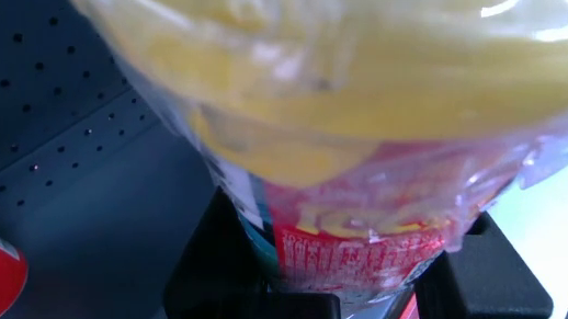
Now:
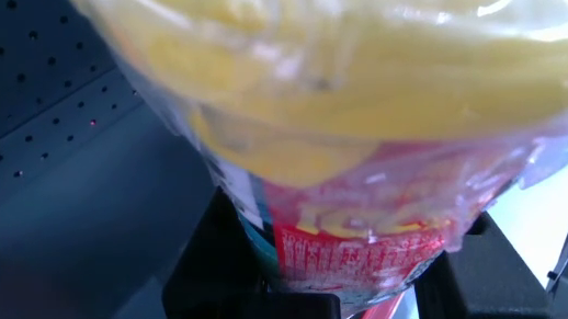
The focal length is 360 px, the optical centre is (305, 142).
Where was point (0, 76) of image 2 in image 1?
[38, 89]
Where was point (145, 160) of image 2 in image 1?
[170, 171]
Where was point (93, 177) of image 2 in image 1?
[121, 187]
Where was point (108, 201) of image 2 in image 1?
[134, 211]
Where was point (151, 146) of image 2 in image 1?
[177, 157]
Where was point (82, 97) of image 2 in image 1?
[113, 108]
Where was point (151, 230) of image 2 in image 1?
[177, 242]
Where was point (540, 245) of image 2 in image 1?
[561, 266]
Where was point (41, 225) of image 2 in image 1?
[70, 234]
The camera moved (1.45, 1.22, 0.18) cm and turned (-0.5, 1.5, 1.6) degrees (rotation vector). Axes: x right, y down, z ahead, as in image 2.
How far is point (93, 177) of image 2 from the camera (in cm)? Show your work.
Match in image 1: (121, 187)
Lens distortion: small
Corrected for the turn = (121, 187) rotated by (0.5, -1.5, -1.6) degrees = (110, 190)
Parallax in x = 110 - 93 = 17 px
Pixels from centre = 110 - 305 = -195 px
Depth = (focal length * move right - pixels from centre * move ahead) / parallax = (360 * 1.45 - (-195) * 0.18) / 17 = (522 - (-35.1)) / 17 = 557.1 / 17 = 32.8 cm
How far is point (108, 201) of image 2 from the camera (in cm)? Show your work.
Match in image 1: (134, 211)
Lens distortion: small
Corrected for the turn = (134, 211) rotated by (0.5, -1.5, -1.6) degrees = (125, 214)
Parallax in x = 125 - 108 = 17 px
Pixels from centre = 125 - 305 = -180 px
Depth = (focal length * move right - pixels from centre * move ahead) / parallax = (360 * 1.45 - (-180) * 0.18) / 17 = (522 - (-32.4)) / 17 = 554.4 / 17 = 32.6 cm
